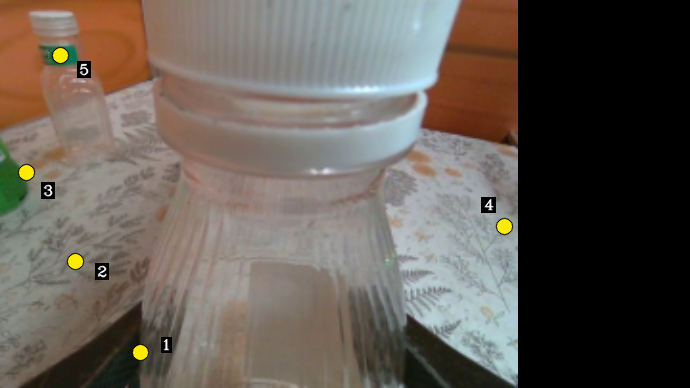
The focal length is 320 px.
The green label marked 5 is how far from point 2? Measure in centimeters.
21.3
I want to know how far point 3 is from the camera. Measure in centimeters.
36.5
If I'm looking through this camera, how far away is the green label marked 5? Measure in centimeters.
31.9
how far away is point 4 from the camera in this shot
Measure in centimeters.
33.0
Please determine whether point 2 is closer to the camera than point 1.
No
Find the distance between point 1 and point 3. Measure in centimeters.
39.1
